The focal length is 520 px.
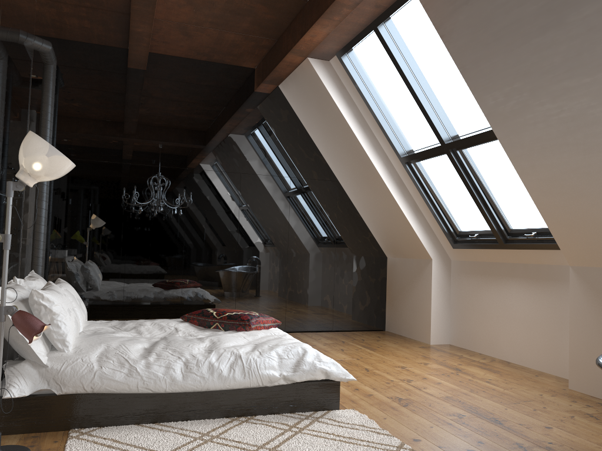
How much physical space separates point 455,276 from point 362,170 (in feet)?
5.49

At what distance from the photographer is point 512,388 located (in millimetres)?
4193

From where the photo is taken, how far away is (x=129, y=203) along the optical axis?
6105mm

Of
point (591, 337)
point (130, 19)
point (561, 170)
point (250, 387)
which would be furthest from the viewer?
point (130, 19)

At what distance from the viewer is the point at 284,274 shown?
671 cm

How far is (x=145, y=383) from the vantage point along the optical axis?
9.90 feet

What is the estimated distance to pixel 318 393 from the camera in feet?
11.1

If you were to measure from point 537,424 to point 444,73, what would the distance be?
9.48 feet

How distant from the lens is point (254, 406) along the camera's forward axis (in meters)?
3.25

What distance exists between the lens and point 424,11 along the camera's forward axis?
4316 mm

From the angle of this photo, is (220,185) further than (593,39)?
Yes

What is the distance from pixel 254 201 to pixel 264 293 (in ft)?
3.86

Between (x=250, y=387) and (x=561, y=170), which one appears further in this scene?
(x=561, y=170)

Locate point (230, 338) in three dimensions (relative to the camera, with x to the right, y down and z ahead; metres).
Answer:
(-0.50, 0.80, 3.70)

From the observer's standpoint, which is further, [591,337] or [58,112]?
[58,112]

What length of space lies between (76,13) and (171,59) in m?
1.28

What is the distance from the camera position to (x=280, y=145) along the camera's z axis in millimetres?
6747

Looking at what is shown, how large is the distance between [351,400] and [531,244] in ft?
7.79

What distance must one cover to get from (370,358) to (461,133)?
2354 millimetres

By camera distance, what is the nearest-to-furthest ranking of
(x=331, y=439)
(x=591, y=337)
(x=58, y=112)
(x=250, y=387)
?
(x=331, y=439) < (x=250, y=387) < (x=591, y=337) < (x=58, y=112)

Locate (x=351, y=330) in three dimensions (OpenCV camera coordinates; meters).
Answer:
(0.68, 1.41, 6.99)

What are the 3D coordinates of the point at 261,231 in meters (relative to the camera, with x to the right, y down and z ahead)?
(-0.50, 0.08, 6.62)

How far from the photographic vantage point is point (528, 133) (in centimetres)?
382
